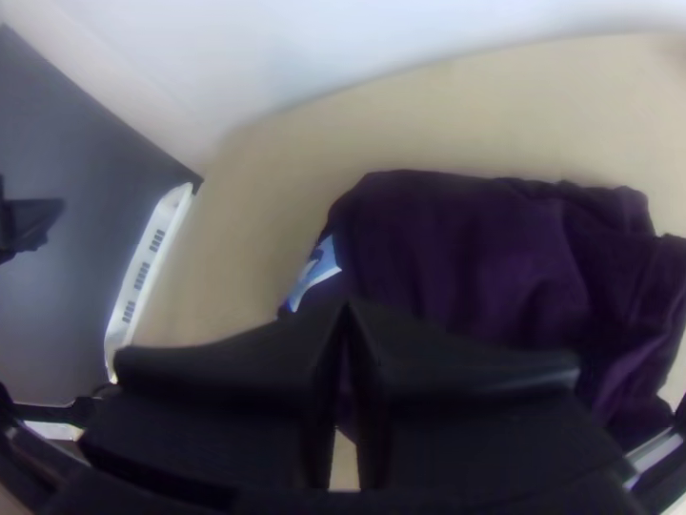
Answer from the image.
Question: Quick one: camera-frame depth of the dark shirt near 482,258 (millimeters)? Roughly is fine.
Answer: about 156 millimeters

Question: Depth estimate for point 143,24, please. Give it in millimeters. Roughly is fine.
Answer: about 581 millimeters

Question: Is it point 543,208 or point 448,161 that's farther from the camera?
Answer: point 448,161

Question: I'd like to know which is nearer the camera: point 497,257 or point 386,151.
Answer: point 497,257

